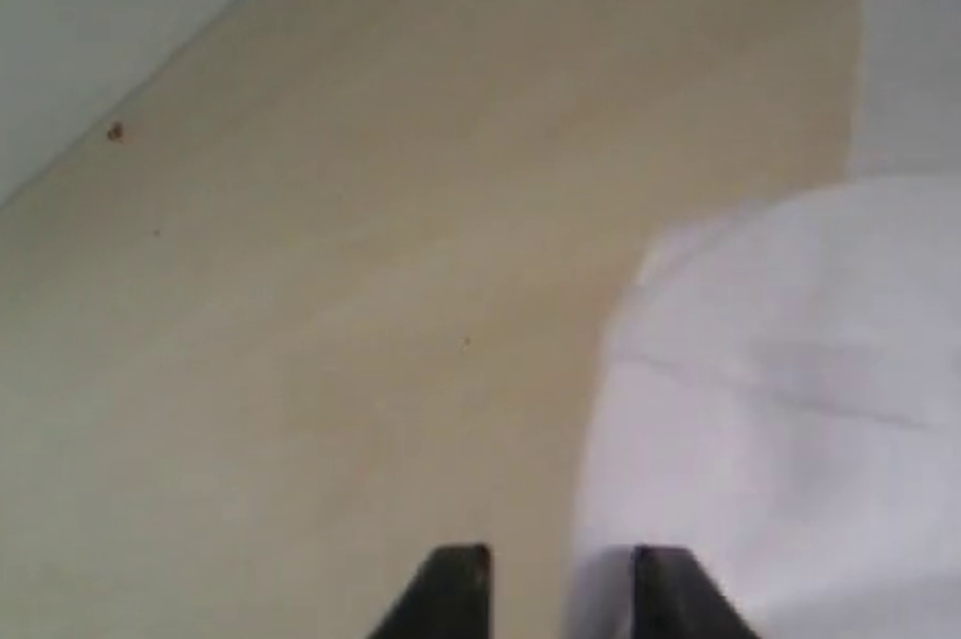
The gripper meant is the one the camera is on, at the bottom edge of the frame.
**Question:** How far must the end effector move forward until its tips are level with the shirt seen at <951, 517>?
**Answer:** 6.7 cm.

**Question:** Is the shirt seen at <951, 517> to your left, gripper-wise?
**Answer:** nope

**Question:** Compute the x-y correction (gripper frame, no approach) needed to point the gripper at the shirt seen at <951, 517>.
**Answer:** Right: 6.9 cm and down: 2.4 cm.

